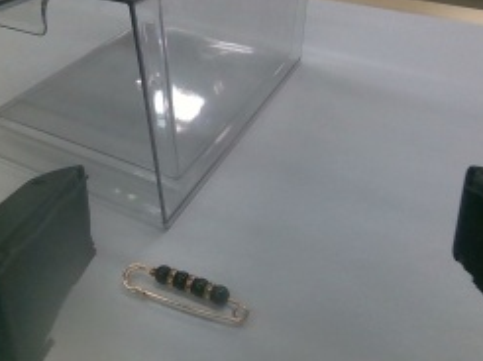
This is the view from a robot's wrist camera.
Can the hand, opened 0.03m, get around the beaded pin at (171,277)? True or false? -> True
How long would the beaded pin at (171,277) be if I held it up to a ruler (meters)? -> 0.056m
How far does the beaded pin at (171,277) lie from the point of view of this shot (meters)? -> 0.177m
